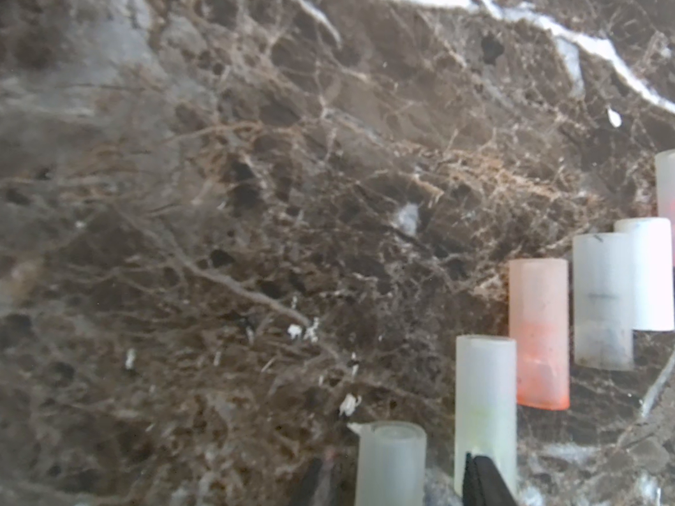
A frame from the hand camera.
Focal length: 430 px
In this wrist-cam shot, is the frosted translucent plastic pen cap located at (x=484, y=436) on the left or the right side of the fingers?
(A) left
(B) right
B
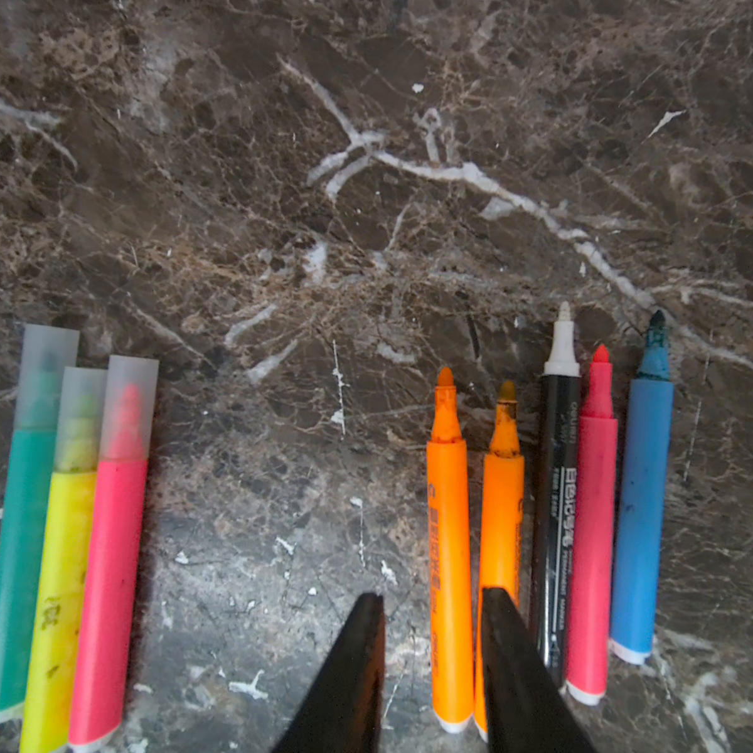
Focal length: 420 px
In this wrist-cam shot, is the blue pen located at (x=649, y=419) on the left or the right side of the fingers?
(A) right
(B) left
A
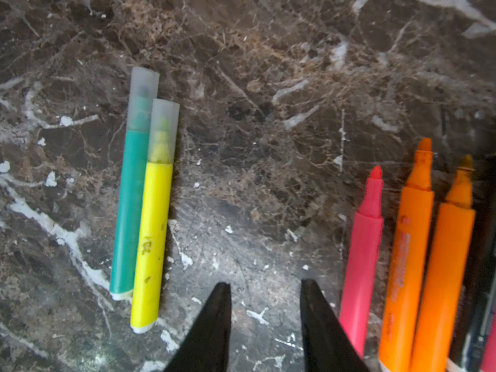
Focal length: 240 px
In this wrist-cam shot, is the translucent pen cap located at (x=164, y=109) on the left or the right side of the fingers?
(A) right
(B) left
B
